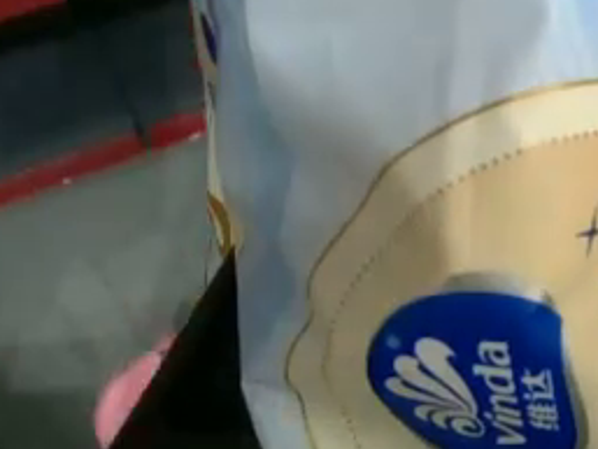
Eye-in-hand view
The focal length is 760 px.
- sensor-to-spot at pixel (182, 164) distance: 0.883 metres
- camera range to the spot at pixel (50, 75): 0.847 metres
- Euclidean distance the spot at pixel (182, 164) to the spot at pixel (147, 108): 0.072 metres
